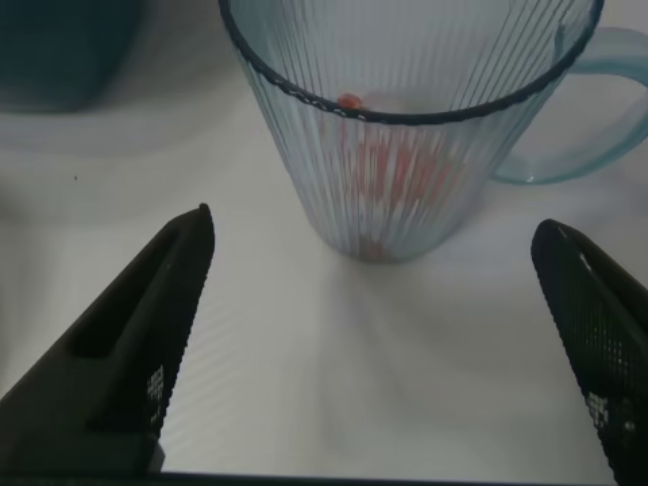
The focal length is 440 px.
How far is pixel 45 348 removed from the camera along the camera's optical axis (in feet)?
0.595

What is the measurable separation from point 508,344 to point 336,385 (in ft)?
0.233

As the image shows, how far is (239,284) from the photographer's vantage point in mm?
188

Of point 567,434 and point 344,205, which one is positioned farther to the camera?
point 567,434

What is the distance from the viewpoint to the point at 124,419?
74 millimetres

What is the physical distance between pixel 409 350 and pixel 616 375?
0.096 meters

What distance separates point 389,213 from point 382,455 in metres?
0.095

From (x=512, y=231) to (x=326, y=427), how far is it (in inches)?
4.51

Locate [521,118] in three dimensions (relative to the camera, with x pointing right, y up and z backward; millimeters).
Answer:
(42, 26, -92)

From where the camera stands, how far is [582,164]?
0.660 ft

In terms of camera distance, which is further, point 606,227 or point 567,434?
point 606,227

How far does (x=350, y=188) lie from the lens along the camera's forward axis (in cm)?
11.5

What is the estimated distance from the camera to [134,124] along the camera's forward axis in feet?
0.718

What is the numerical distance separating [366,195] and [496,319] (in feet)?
0.318

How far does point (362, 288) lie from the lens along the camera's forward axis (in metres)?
0.185

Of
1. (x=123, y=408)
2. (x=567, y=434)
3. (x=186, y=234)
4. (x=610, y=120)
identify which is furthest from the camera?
(x=610, y=120)

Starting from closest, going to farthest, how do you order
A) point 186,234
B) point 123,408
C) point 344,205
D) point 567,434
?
1. point 123,408
2. point 186,234
3. point 344,205
4. point 567,434

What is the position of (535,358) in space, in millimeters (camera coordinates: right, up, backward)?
(85, -46, -172)

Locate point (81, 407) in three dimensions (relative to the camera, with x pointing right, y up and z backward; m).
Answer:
(-0.037, -0.025, -0.067)

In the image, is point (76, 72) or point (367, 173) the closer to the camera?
point (367, 173)

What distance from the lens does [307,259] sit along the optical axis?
7.50 inches

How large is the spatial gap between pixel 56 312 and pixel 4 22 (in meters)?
0.111

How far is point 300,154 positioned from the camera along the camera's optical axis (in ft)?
0.366
